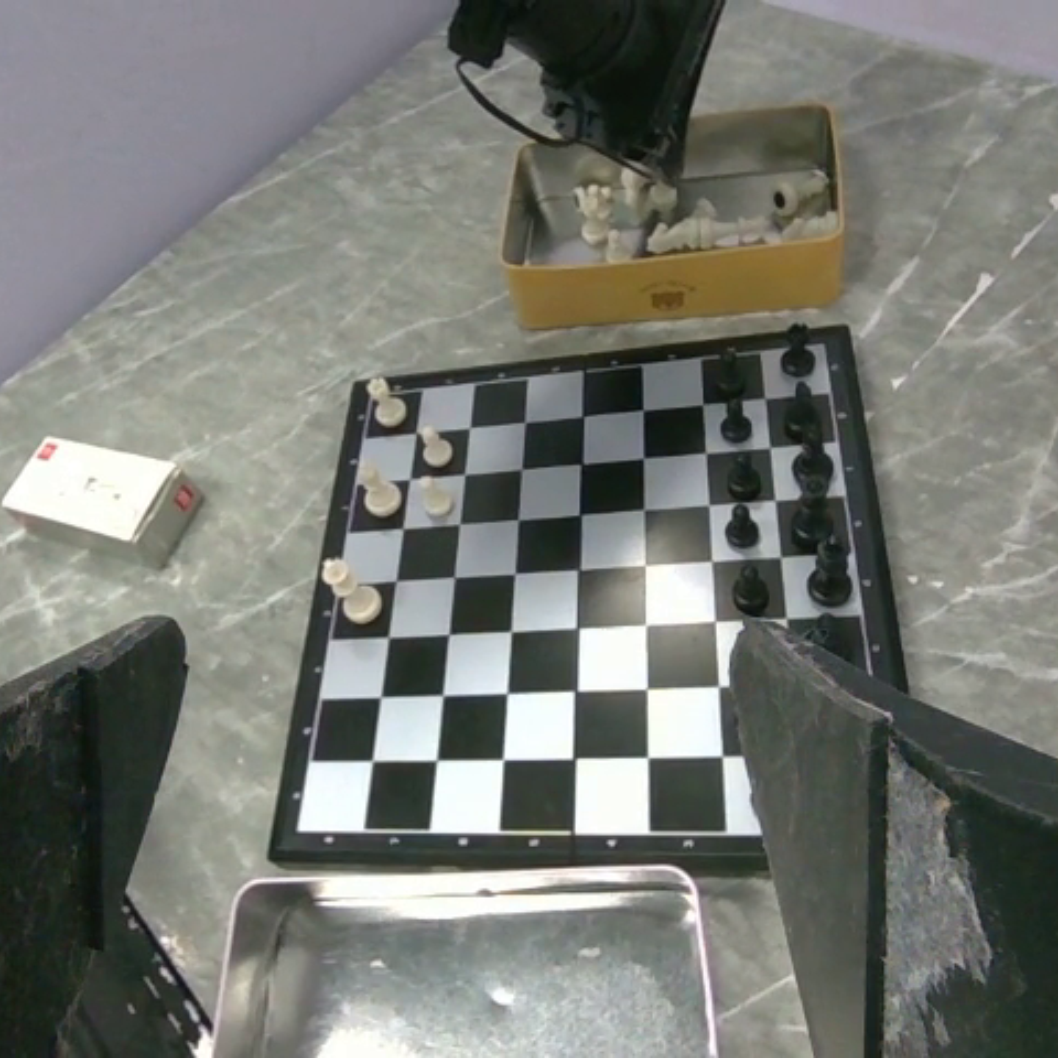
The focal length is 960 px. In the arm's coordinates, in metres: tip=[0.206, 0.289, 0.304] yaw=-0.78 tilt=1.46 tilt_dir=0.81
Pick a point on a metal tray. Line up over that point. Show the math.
Metal tray: pixel (534, 964)
Going straight down, the gripper lands at: (656, 961)
Error right in the image ≈ -0.050 m
Error up in the image ≈ 0.001 m
Image right, in the arm's axes = (cos(yaw), sin(yaw)) = (cos(-0.78), sin(-0.78)) = (0.711, -0.703)
Image up, in the arm's axes = (-sin(yaw), cos(yaw)) = (0.703, 0.711)
Move = error right * image right + error up * image up = -0.050 * (0.711, -0.703) + 0.001 * (0.703, 0.711) = (-0.035, 0.036) m
New position = tip + move = (0.206, 0.289) + (-0.035, 0.036) = (0.171, 0.325) m
Distance to move = sqrt((-0.035)^2 + 0.036^2) = 0.050 m
Lined up to begin with (within 0.02 m)? 0.050 >= 0.02, so no
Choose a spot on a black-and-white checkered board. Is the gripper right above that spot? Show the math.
Black-and-white checkered board: pixel (516, 737)
Going straight down, the gripper lands at: (656, 961)
Error right in the image ≈ -0.053 m
Error up in the image ≈ 0.094 m
Image right, in the arm's axes = (cos(yaw), sin(yaw)) = (cos(-0.78), sin(-0.78)) = (0.711, -0.703)
Image up, in the arm's axes = (-sin(yaw), cos(yaw)) = (0.703, 0.711)
Move = error right * image right + error up * image up = -0.053 * (0.711, -0.703) + 0.094 * (0.703, 0.711) = (0.028, 0.104) m
New position = tip + move = (0.206, 0.289) + (0.028, 0.104) = (0.234, 0.393) m
Distance to move = sqrt(0.028^2 + 0.104^2) = 0.108 m
Lined up (within 0.02 m)? 0.108 >= 0.02, so no
